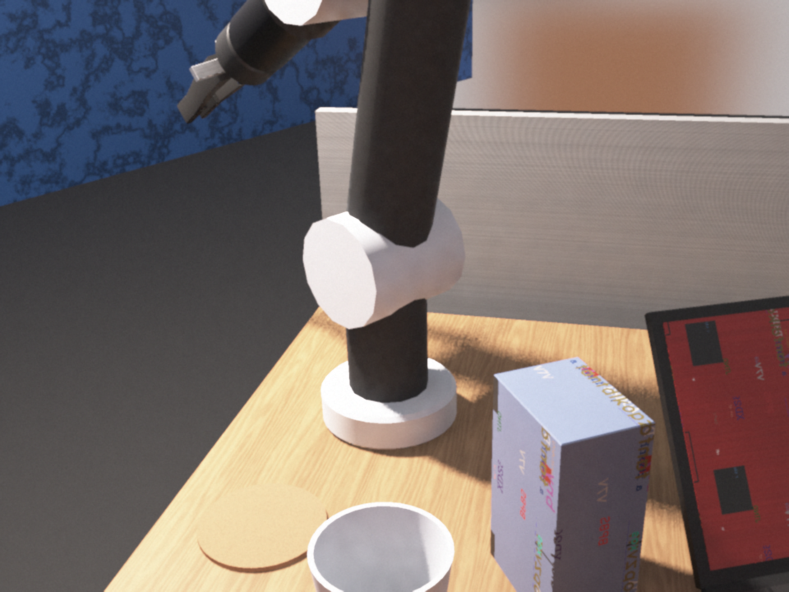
Which object lies further away from the lens, the box located at (568, 480) or the coaster located at (260, 527)?
=> The coaster is deeper.
Which object lies further away from the lens, point (37, 2) or point (400, 490)?
=> Point (37, 2) is deeper.
Which object lies further away from the lens, point (331, 548) or point (31, 319)?
=> Point (31, 319) is deeper.
